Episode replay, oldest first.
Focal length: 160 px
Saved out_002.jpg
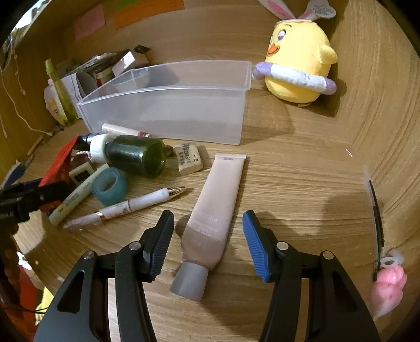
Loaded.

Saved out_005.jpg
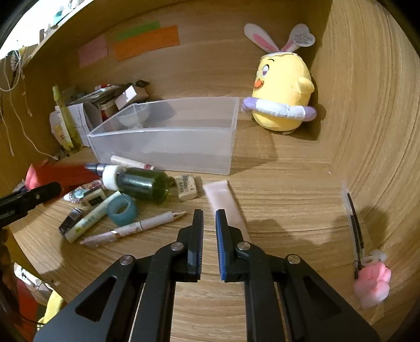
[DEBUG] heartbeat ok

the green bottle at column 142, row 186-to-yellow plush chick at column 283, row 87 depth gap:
5.3 cm
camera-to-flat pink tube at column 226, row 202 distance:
19.2 cm
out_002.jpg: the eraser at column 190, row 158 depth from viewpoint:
16.6 cm
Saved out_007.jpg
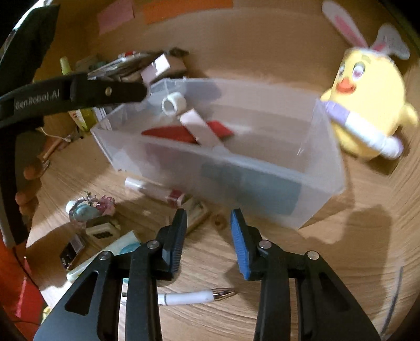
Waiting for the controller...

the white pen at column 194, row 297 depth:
9.8 cm
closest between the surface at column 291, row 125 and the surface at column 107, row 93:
The surface at column 107, row 93
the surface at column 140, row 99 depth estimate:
11.7 cm
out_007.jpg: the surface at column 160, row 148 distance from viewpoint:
12.7 cm
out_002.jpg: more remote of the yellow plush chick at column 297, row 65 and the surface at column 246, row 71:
The surface at column 246, row 71
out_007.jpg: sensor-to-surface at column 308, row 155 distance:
18.0 cm
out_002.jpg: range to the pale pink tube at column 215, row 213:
12.4 cm
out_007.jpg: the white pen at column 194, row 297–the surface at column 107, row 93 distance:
16.2 cm
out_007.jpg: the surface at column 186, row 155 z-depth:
12.0 cm
